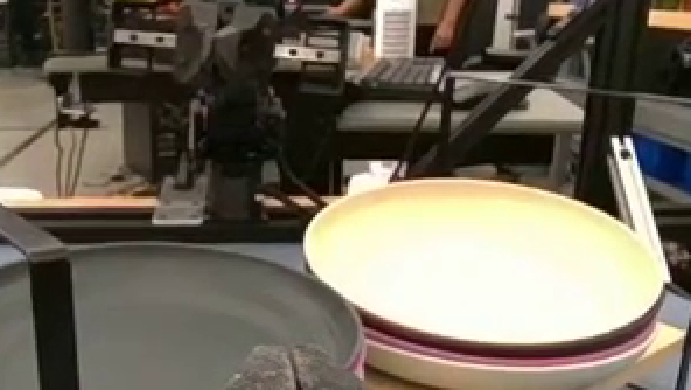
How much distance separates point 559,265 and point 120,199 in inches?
20.60

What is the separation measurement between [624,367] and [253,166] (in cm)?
42.4

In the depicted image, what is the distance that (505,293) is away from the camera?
19.08 inches

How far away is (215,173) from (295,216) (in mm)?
102

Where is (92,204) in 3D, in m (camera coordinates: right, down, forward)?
(-0.288, 0.010, 0.828)

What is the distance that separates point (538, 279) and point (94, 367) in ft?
0.93

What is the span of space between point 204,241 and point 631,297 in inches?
17.08

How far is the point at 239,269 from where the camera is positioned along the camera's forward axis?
41.7cm

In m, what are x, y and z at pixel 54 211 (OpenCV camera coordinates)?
(-0.318, 0.017, 0.793)

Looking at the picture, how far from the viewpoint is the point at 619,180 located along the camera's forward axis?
2.480 feet

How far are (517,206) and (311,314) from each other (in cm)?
21.8

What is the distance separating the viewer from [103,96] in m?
1.12

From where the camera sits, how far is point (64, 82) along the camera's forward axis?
43.81 inches

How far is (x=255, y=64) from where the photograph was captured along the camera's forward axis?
22.10 inches

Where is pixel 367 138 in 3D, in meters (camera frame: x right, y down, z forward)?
(0.028, -0.081, 1.149)

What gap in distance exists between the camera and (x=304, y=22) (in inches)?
23.52

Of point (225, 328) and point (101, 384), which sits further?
point (225, 328)

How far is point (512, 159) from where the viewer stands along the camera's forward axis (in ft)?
4.01

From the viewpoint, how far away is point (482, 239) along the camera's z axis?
1.744 ft
